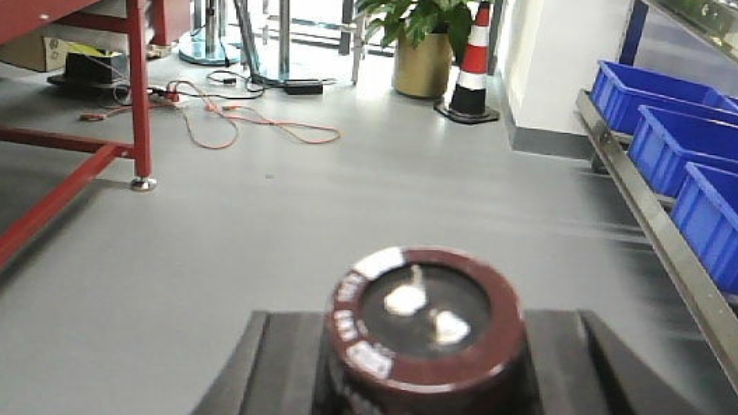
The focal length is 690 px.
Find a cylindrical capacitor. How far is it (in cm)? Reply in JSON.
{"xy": [424, 320], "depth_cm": 10.1}
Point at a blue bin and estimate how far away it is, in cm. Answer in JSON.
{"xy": [668, 139], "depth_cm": 185.7}
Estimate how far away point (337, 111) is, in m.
2.924
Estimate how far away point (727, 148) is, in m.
2.087
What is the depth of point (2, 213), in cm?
200.4
